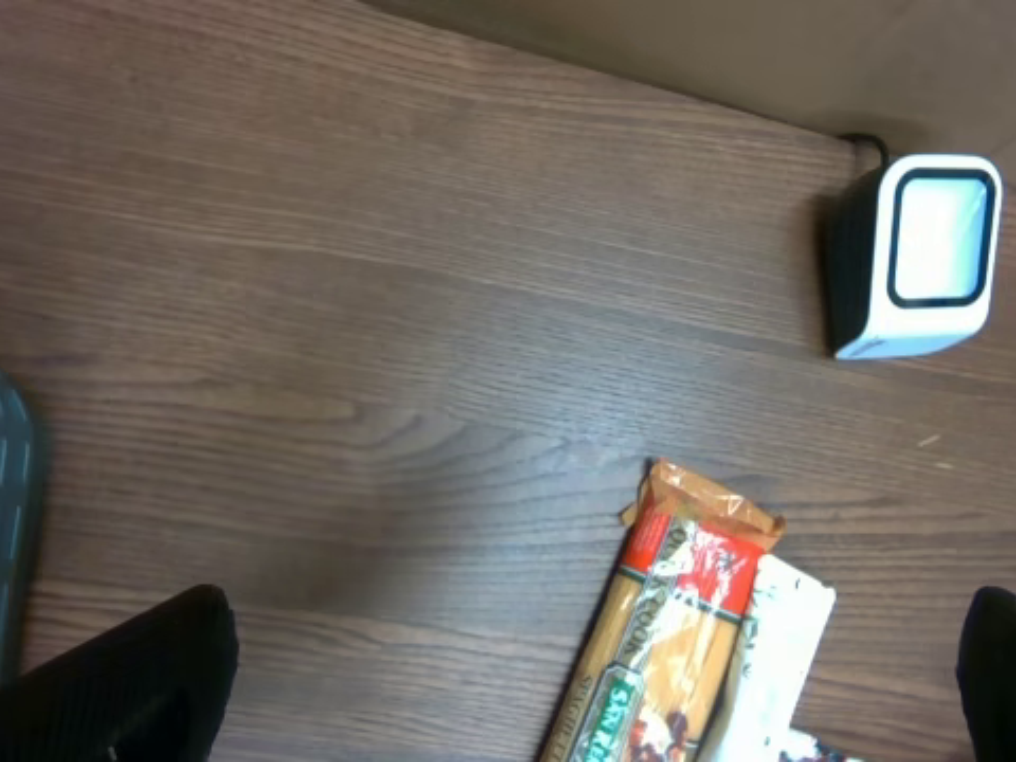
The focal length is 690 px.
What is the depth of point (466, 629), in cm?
41.4
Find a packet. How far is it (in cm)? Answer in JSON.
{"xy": [648, 678], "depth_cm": 40.1}
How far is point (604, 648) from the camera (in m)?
0.41
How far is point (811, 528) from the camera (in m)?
0.47
